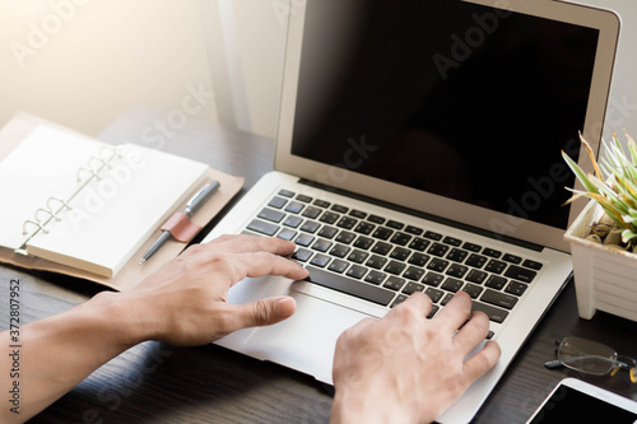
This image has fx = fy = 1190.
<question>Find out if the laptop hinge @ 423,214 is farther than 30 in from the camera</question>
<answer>Yep.</answer>
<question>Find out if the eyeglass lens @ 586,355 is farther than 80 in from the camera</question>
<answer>Nope.</answer>
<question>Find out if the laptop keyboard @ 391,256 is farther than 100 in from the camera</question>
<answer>Nope.</answer>
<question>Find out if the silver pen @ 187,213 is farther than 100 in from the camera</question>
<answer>Nope.</answer>
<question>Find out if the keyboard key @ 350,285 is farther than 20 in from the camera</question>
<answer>Yep.</answer>
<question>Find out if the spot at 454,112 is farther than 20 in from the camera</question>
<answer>Yep.</answer>
